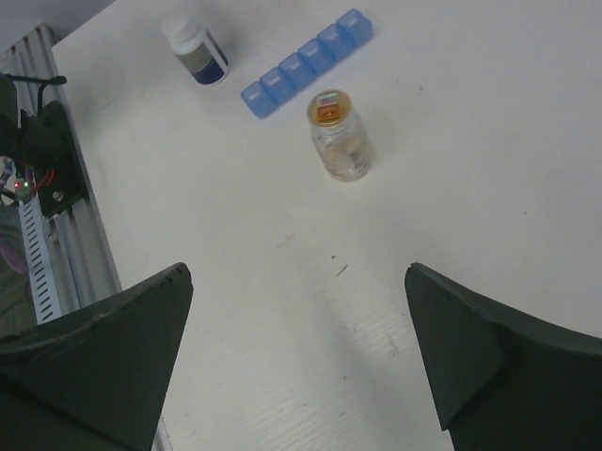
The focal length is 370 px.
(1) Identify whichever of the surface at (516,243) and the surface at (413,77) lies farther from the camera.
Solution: surface at (413,77)
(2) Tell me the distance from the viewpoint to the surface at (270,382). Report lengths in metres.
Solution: 0.345
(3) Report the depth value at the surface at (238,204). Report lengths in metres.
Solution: 0.417
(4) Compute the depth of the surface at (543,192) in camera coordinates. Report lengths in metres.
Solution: 0.327
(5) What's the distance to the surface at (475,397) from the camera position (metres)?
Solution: 0.092
